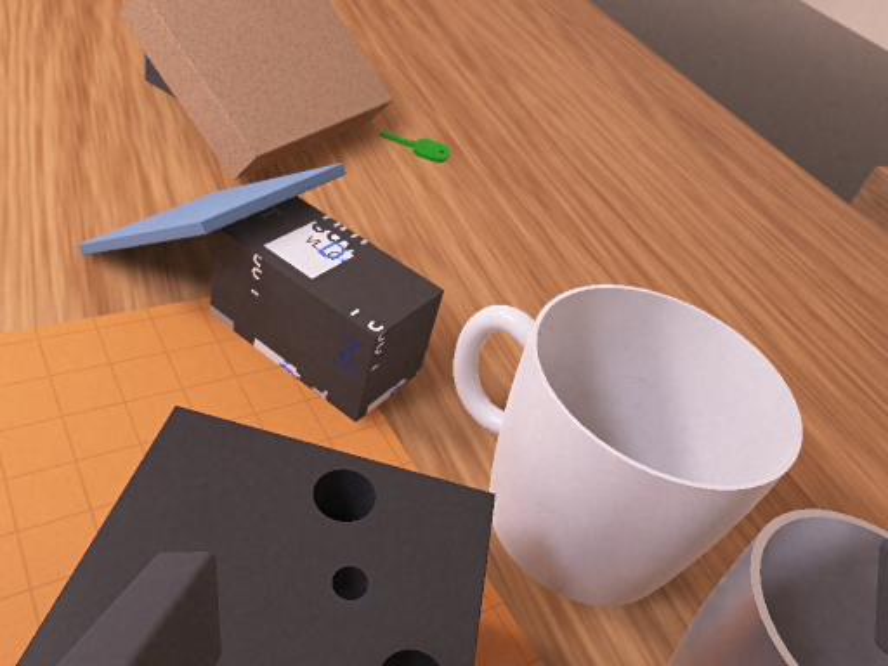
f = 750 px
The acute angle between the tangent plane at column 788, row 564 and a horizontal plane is 87°.
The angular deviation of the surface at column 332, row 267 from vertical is 90°.
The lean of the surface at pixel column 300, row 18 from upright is 56°.
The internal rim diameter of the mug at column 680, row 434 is 9.1 cm.
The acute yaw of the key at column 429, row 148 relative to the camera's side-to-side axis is 15°.
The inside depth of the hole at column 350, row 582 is 0.9 cm.
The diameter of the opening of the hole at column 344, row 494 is 1.8 cm.
